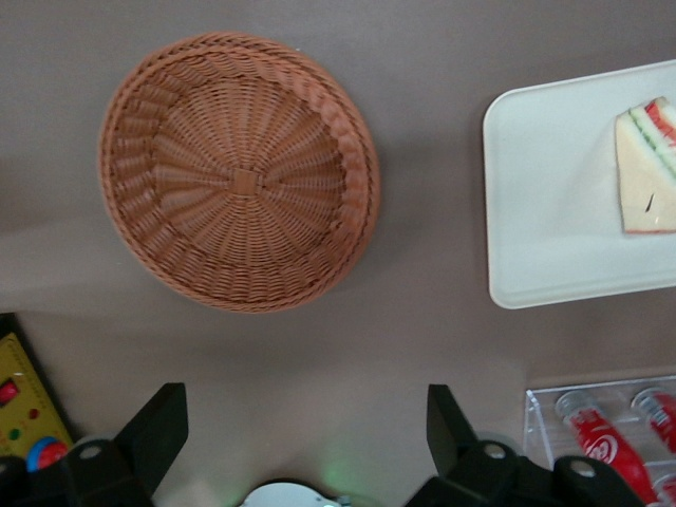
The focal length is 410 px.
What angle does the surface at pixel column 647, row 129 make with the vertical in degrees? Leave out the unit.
42
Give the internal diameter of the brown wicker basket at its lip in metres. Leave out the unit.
0.274
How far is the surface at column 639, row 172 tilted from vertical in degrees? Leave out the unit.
9
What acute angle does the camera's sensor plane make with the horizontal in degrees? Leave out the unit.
23
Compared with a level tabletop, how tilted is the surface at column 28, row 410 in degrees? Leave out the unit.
90
